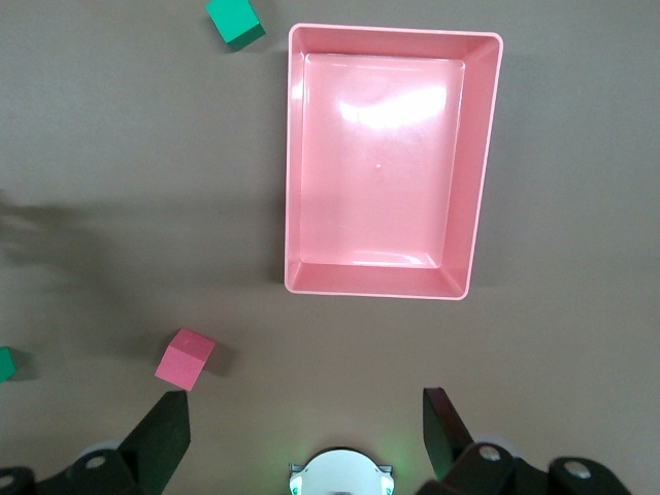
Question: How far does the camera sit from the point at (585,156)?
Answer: The camera is 22.4 in from the point at (585,156).

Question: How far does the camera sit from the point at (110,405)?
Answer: The camera is 27.5 in from the point at (110,405).

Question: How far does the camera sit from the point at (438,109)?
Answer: The camera is 21.8 in from the point at (438,109).

